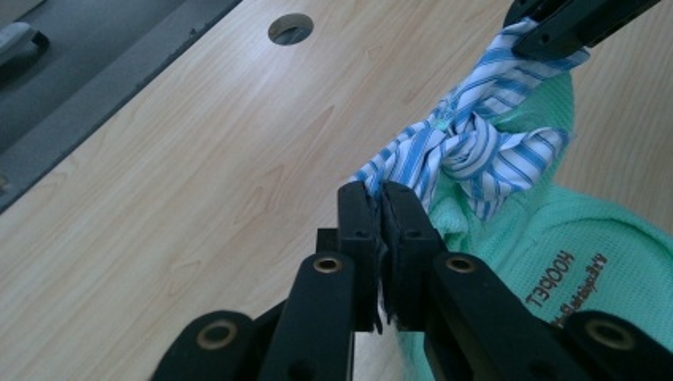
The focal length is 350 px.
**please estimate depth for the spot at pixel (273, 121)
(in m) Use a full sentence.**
Looking through the camera, the spot at pixel (273, 121) is about 0.309 m away.

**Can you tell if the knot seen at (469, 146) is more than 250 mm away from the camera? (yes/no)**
No

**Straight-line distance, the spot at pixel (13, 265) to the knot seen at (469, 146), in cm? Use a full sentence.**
The real-world distance between the spot at pixel (13, 265) and the knot seen at (469, 146) is approximately 35.7 cm.

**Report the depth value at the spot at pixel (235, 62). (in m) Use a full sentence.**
Measured from the camera, the spot at pixel (235, 62) is 0.349 m away.

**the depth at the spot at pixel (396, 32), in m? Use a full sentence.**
The spot at pixel (396, 32) appears at a camera distance of 0.337 m.

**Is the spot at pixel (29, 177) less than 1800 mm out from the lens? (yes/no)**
Yes

